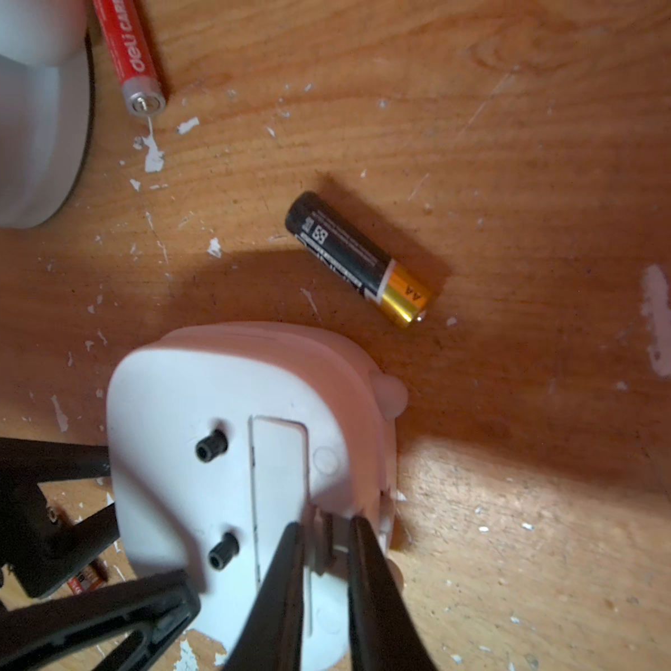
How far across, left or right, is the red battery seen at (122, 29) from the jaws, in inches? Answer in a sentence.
The horizontal offset in the image from the tool tip to the red battery seen at (122, 29) is 2.9 inches to the left.
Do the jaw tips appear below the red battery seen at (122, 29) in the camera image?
Yes.
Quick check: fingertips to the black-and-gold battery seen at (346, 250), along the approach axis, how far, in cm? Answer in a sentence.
The forward offset of the black-and-gold battery seen at (346, 250) from the gripper's fingertips along the approach axis is 4.4 centimeters.
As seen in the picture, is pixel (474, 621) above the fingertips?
No.
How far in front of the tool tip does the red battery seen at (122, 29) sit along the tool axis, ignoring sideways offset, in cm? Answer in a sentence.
The along-axis distance from the fingertips to the red battery seen at (122, 29) works out to 9.7 centimeters.
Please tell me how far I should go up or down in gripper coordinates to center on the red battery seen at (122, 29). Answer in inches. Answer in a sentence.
The TCP, moving up or down in gripper coordinates to center on the red battery seen at (122, 29), needs to go 4.6 inches up.
